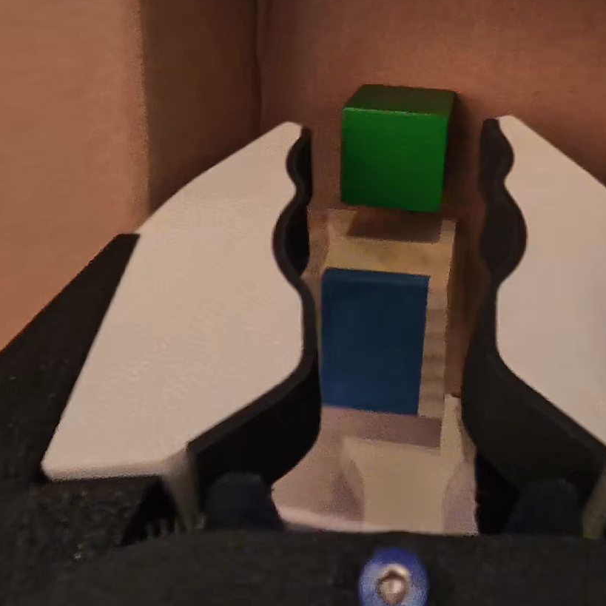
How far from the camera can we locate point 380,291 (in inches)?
5.55

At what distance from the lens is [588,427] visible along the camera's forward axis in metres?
0.066

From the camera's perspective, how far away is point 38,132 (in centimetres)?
12.0

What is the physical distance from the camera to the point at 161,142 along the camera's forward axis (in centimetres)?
12.4

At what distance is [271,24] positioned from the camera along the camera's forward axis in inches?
5.86
